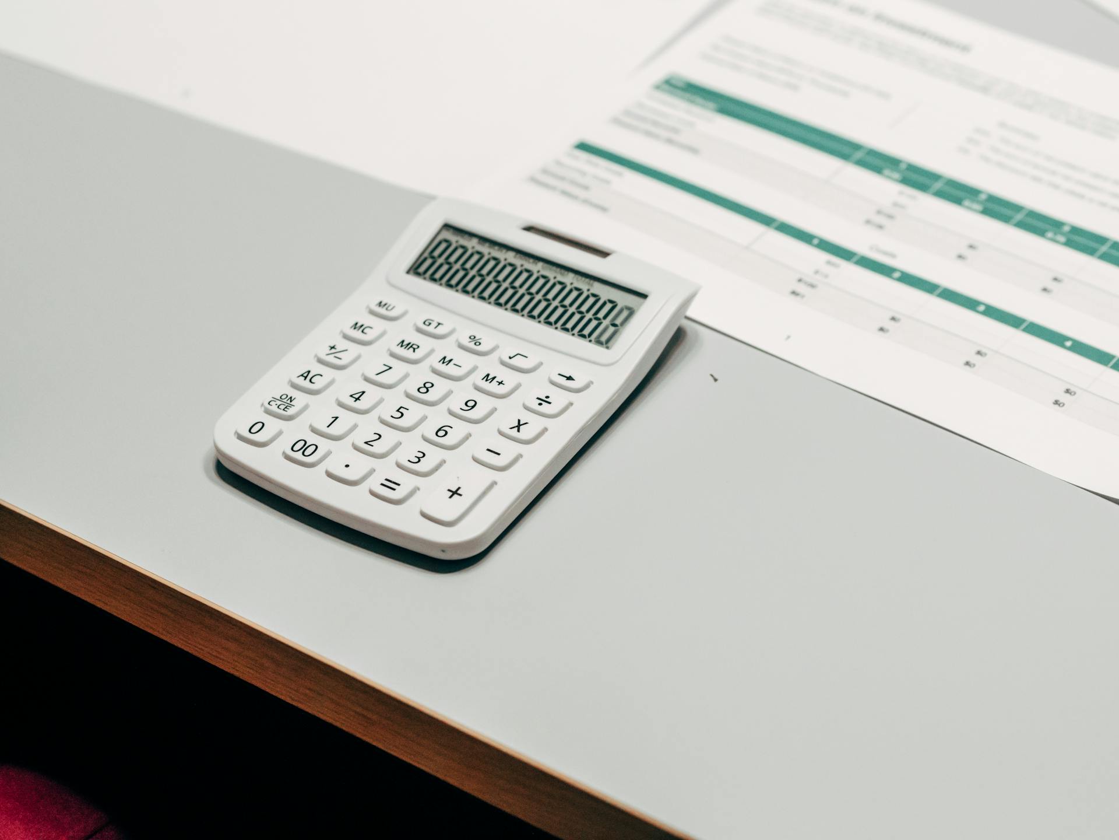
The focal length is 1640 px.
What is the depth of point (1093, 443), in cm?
52.9
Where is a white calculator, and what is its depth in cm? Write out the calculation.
Pixel: (452, 381)
Opposite edges: (254, 482), (660, 270)
Size in the image = √((660 − 254)² + (482 − 270)²) = 458 px
Physical size ≈ 14.3 cm
Depth = focal length × physical size ÷ size in the image = 1640 × 14.3 ÷ 458 = 51.2 cm
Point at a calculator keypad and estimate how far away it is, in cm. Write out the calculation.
Pixel: (414, 412)
Opposite edges: (236, 429), (588, 385)
Size in the image = √((588 − 236)² + (429 − 385)²) = 355 px
Physical size ≈ 10.8 cm
Depth = focal length × physical size ÷ size in the image = 1640 × 10.8 ÷ 355 = 49.9 cm
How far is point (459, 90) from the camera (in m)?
0.691
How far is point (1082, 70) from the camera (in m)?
0.698
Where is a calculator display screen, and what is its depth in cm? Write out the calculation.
Pixel: (527, 286)
Opposite edges: (424, 250), (628, 319)
Size in the image = √((628 − 424)² + (319 − 250)²) = 215 px
Physical size ≈ 7.1 cm
Depth = focal length × physical size ÷ size in the image = 1640 × 7.1 ÷ 215 = 54.2 cm
